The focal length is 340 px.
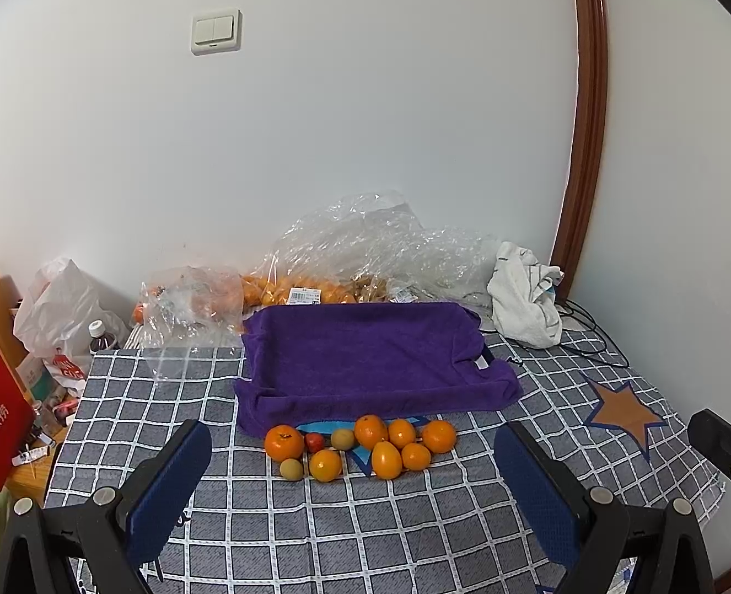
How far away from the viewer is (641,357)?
0.535 metres

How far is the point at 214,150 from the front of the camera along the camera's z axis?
1.755 ft

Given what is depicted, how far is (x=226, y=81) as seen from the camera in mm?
478

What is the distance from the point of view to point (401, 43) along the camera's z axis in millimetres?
505

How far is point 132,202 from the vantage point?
0.533 m

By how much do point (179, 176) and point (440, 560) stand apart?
2.292 feet

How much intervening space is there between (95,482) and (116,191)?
1.744 feet

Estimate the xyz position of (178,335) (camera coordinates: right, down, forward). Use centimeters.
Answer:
(-28.5, 5.4, 46.0)

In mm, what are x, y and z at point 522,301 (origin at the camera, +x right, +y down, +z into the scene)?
(268, 4, 536)

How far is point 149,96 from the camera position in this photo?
449mm

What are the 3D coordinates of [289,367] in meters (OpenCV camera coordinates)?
(-0.106, 0.098, 0.458)

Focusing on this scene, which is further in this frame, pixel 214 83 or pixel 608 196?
pixel 608 196

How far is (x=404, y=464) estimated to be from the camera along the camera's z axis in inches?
12.79

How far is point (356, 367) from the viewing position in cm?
46.8

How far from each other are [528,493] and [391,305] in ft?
1.602

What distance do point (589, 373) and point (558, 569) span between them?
359 millimetres

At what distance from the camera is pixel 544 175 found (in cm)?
68.5

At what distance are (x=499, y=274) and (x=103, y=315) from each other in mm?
778

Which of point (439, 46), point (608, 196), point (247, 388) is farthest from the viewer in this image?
point (608, 196)

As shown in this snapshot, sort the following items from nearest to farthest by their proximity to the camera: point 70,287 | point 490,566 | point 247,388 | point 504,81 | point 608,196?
point 490,566 < point 247,388 < point 70,287 < point 504,81 < point 608,196

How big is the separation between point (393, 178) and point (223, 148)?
328mm

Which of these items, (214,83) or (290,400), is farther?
(214,83)

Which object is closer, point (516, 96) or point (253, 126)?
point (253, 126)
